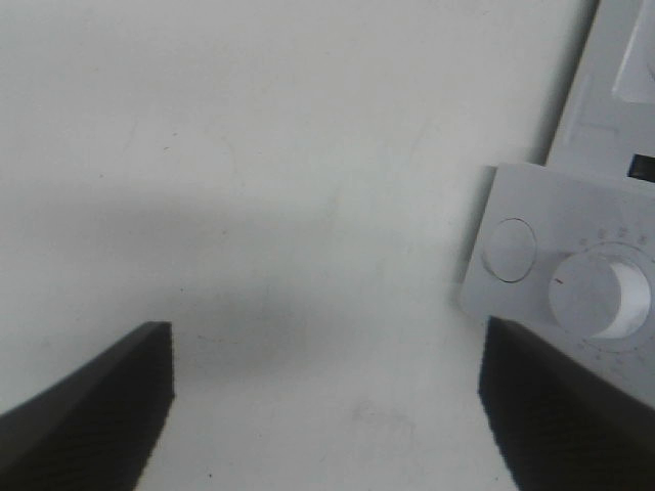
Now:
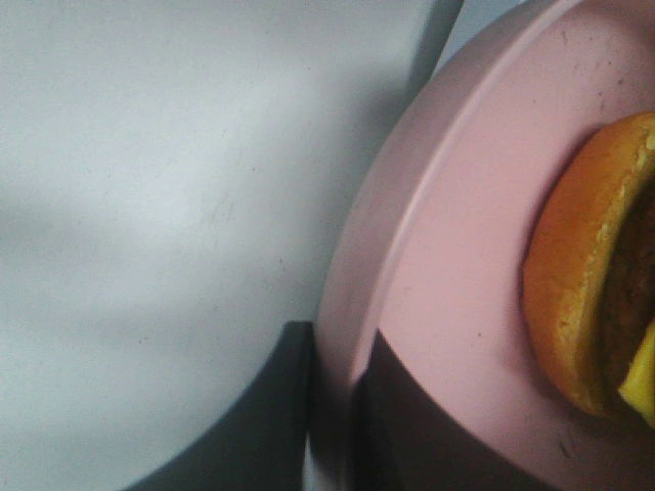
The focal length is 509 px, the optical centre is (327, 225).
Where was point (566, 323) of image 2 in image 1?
out of view
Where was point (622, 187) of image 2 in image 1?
out of view
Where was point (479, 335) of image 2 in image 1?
out of view
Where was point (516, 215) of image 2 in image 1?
out of view
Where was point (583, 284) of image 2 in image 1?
out of view
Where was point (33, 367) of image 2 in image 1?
[429, 17]
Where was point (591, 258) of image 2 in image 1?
out of view
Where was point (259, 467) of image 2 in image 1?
on the gripper
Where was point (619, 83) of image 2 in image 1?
out of view
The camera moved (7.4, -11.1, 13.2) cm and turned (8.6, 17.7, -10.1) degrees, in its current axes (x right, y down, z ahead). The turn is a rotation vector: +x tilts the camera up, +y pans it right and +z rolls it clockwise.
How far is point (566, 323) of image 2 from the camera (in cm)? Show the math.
Match in image 1: out of view, so can't triangulate
Depth by eye: about 14.3 cm
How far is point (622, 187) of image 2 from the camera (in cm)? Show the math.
Match in image 1: out of view, so can't triangulate
Depth by eye: about 13.8 cm
